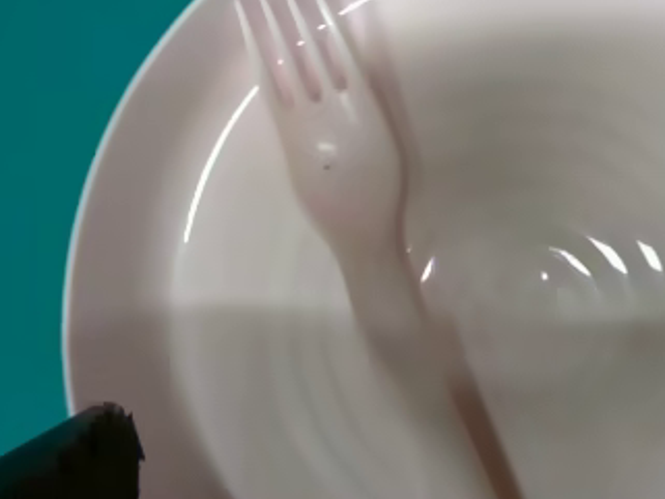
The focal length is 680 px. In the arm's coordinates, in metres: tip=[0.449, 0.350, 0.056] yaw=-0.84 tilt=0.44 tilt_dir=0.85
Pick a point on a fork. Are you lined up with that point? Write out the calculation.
Fork: at (363, 220)
Where the gripper would land: (442, 355)
Offset right in the image ≈ -0.018 m
Offset up in the image ≈ 0.029 m
Image right, in the arm's axes = (cos(yaw), sin(yaw)) = (cos(-0.84), sin(-0.84)) = (0.667, -0.745)
Image up, in the arm's axes = (-sin(yaw), cos(yaw)) = (0.745, 0.667)
Move = offset right * image right + offset up * image up = -0.018 * (0.667, -0.745) + 0.029 * (0.745, 0.667) = (0.010, 0.033) m
Goal = tip + move = (0.449, 0.350) + (0.010, 0.033) = (0.459, 0.383) m
Distance to move = sqrt(0.010^2 + 0.033^2) = 0.034 m
Lined up (within 0.02 m)? 0.034 >= 0.02, so no
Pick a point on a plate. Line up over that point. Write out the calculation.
Plate: at (643, 137)
Where the gripper would land: (442, 355)
Offset right in the image ≈ 0.043 m
Offset up in the image ≈ 0.048 m
Image right, in the arm's axes = (cos(yaw), sin(yaw)) = (cos(-0.84), sin(-0.84)) = (0.667, -0.745)
Image up, in the arm's axes = (-sin(yaw), cos(yaw)) = (0.745, 0.667)
Move = offset right * image right + offset up * image up = 0.043 * (0.667, -0.745) + 0.048 * (0.745, 0.667) = (0.064, 0.000) m
Goal = tip + move = (0.449, 0.350) + (0.064, 0.000) = (0.513, 0.350) m
Distance to move = sqrt(0.064^2 + 0.000^2) = 0.064 m
Lined up already (within 0.02 m)? 0.064 >= 0.02, so no
